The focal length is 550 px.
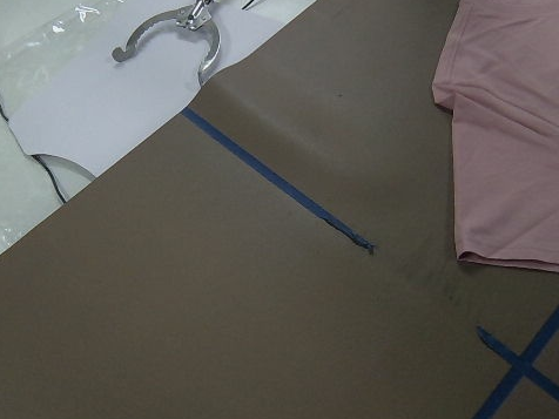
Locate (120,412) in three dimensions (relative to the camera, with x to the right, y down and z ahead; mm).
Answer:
(-126, 161, 426)

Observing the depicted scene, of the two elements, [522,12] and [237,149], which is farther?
[522,12]

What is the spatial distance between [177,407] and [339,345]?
0.139 metres

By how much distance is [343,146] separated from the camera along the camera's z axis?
54.5 centimetres

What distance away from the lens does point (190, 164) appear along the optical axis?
54.4 centimetres

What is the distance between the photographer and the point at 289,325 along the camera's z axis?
455 mm

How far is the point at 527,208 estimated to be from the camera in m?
0.497

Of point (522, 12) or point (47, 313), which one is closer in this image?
point (47, 313)

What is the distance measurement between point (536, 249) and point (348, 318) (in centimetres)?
17.4

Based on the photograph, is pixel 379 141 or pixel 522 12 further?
pixel 522 12

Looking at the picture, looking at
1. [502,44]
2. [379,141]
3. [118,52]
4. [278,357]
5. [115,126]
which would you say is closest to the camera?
[278,357]

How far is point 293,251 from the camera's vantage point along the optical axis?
490 millimetres

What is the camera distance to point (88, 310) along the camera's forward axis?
1.545ft

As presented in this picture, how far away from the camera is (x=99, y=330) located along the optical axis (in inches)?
18.18

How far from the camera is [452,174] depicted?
1.711 feet

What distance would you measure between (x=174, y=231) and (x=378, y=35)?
320 mm

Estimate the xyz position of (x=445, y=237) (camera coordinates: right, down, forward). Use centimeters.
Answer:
(14.7, 2.5, 48.8)

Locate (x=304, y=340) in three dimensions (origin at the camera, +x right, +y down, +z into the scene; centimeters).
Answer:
(2.1, 10.8, 44.8)

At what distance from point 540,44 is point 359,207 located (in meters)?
0.283

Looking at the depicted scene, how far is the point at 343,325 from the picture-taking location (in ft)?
1.485

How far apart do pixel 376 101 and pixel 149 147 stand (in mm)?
239

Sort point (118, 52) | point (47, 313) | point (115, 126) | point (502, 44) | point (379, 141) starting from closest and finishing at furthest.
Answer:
point (47, 313) < point (379, 141) < point (502, 44) < point (115, 126) < point (118, 52)

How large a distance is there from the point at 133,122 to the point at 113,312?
0.316m
